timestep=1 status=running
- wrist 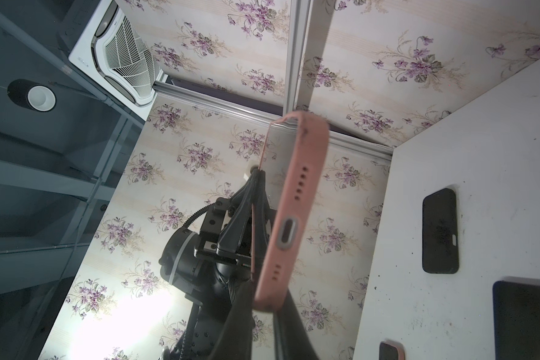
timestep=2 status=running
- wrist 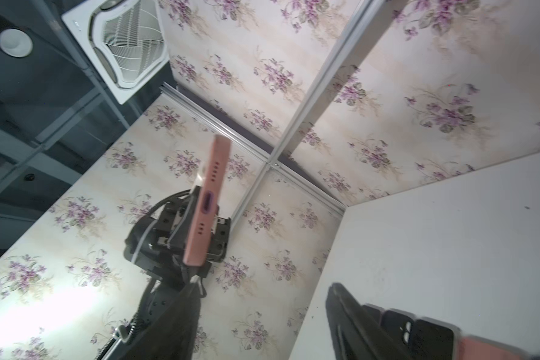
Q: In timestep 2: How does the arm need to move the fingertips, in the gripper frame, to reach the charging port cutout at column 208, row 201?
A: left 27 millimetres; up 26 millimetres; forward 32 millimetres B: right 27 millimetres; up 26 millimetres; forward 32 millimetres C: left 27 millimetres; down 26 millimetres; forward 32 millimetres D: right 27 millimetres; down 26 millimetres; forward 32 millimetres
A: A
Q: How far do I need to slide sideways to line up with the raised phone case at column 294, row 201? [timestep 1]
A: right 11 millimetres
